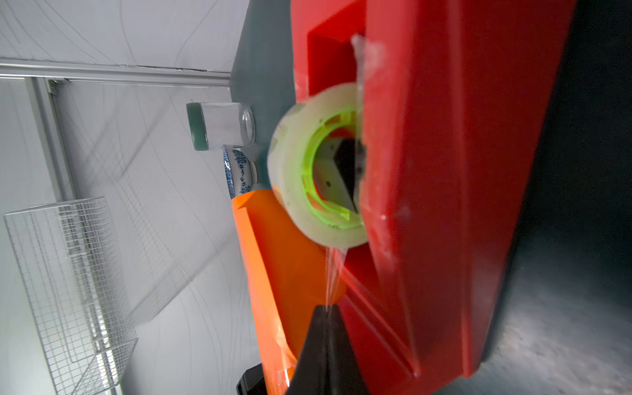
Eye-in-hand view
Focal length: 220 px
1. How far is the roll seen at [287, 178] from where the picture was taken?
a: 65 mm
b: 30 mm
a
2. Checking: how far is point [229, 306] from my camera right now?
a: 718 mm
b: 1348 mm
a
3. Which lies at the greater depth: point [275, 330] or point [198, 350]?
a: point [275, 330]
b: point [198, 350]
b
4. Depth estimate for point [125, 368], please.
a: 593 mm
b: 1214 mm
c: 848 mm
a
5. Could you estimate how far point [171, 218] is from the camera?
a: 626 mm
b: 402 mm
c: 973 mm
a
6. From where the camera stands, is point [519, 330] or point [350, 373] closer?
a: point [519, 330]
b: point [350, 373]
b
